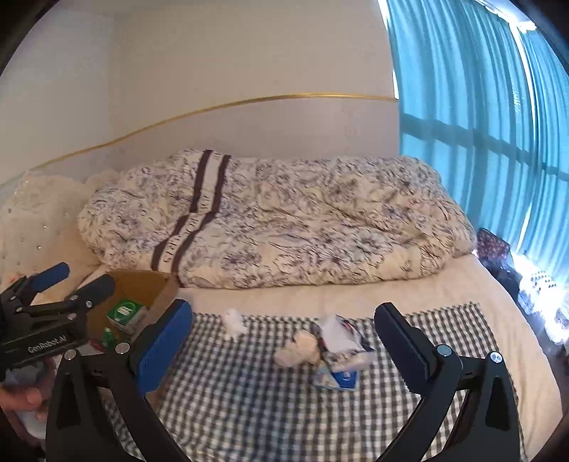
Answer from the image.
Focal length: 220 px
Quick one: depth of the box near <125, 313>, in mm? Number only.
385
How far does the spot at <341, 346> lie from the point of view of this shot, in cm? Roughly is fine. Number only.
30
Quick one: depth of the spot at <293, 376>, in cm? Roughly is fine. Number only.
34
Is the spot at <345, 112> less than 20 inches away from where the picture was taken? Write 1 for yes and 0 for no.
0
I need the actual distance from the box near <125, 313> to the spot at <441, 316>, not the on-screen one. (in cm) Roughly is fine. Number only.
72
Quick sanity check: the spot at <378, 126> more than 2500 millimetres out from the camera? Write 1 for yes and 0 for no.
0
